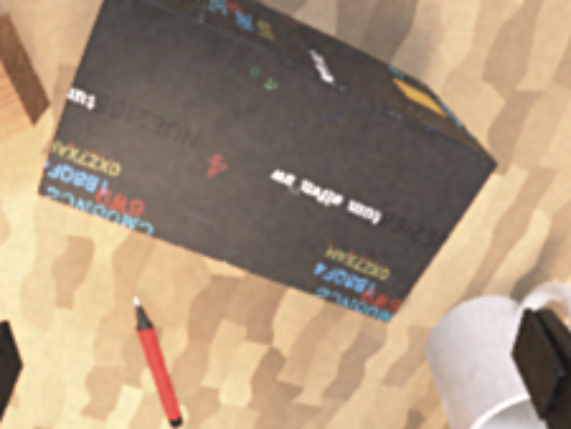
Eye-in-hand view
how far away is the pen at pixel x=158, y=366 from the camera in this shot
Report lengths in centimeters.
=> Maybe 33.0 cm.
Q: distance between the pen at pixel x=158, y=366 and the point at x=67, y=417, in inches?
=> roughly 3.3 in
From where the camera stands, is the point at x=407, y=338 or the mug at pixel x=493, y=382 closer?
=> The mug at pixel x=493, y=382 is nearer the lens.
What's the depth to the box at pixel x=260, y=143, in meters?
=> It's roughly 0.188 m from the lens.
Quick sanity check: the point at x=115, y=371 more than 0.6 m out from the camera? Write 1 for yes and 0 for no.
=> 0
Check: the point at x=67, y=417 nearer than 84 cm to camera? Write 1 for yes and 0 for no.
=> 1
